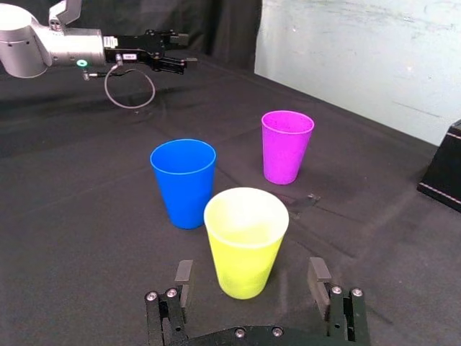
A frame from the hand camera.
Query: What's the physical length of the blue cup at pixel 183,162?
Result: It measures roughly 9.5 cm.
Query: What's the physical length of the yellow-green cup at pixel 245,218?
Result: It measures roughly 8.9 cm.
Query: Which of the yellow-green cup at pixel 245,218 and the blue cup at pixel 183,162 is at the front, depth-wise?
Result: Should be the yellow-green cup.
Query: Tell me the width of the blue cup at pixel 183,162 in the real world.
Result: The blue cup at pixel 183,162: about 5.3 cm.
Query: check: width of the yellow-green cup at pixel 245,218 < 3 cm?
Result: no
